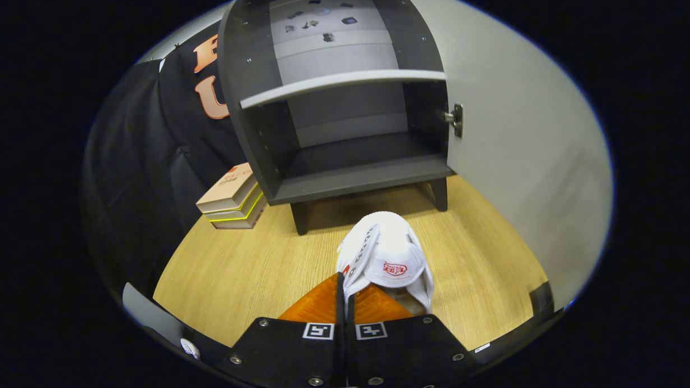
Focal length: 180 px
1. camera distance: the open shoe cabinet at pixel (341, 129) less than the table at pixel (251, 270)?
no
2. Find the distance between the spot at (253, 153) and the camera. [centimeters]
around 25.5 centimeters
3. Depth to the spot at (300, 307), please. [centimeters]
around 8.7 centimeters
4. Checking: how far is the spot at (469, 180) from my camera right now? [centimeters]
around 23.9 centimeters
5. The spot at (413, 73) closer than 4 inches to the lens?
no
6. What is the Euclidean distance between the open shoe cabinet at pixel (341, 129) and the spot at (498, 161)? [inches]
around 16.5 inches
